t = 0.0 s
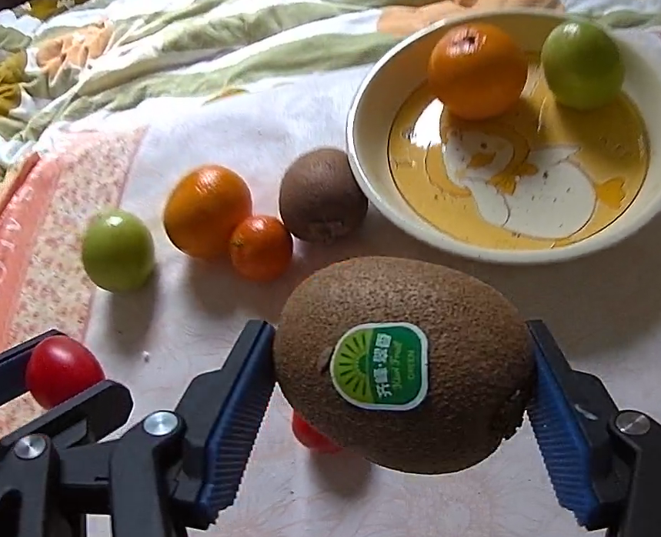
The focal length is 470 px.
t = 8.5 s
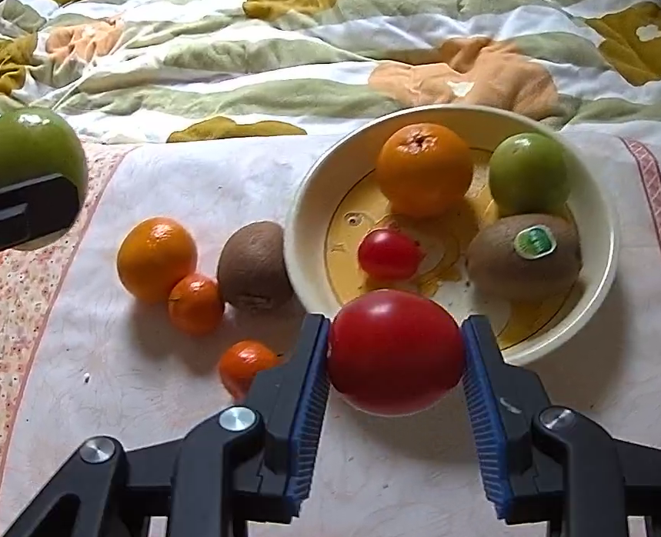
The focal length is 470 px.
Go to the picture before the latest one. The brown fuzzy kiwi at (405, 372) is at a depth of 8.8 cm.
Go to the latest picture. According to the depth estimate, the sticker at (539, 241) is 23.0 cm from the camera.
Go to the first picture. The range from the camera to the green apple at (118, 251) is 28.0 cm.
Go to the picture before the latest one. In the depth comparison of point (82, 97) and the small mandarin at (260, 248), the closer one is the small mandarin at (260, 248).
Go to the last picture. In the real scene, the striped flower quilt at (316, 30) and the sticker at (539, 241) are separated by 70.4 cm, point to point.
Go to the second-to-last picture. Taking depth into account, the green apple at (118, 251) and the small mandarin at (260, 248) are 10.1 cm apart.
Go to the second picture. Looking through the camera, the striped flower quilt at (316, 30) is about 78.0 cm away.
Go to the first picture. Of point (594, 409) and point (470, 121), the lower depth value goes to point (594, 409).
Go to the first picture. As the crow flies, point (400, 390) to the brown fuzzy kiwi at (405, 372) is 0.4 cm.
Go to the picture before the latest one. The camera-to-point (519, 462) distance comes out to 18.8 cm.
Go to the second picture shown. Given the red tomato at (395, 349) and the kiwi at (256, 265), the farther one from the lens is the kiwi.
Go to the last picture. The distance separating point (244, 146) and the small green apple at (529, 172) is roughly 24.5 cm.
